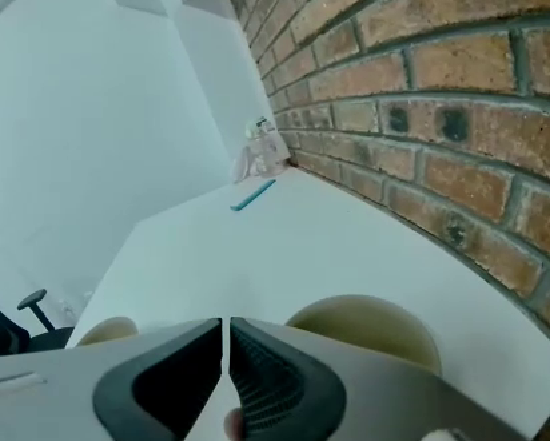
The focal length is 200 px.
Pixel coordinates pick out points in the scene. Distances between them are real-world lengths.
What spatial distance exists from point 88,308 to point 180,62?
2.870 ft

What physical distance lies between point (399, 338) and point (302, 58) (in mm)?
469

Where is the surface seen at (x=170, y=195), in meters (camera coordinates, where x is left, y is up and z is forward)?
(0.458, 0.112, 0.802)

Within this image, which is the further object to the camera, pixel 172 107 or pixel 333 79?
pixel 172 107

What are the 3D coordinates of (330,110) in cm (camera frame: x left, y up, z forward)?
(-11.1, 20.7, 36.1)

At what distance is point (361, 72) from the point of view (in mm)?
249

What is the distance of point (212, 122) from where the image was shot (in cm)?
73.6

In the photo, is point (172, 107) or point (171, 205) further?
point (171, 205)

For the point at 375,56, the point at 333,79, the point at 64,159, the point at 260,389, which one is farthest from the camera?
the point at 64,159

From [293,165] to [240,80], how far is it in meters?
0.337

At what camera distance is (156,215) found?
2.116 feet

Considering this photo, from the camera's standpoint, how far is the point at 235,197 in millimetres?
573

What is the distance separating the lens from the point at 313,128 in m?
0.455

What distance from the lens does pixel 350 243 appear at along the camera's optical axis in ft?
0.972

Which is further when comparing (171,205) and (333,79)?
(171,205)

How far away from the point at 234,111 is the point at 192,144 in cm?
24.0

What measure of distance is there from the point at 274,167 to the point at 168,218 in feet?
1.232

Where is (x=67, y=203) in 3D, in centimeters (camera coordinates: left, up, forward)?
(98.0, 8.4, 64.5)

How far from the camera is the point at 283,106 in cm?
55.0

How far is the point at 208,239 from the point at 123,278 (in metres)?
0.215

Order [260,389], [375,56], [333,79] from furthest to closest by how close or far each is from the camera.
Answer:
1. [333,79]
2. [375,56]
3. [260,389]

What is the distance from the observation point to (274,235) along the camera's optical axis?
36.3 cm

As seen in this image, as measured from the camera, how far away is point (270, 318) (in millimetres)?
222
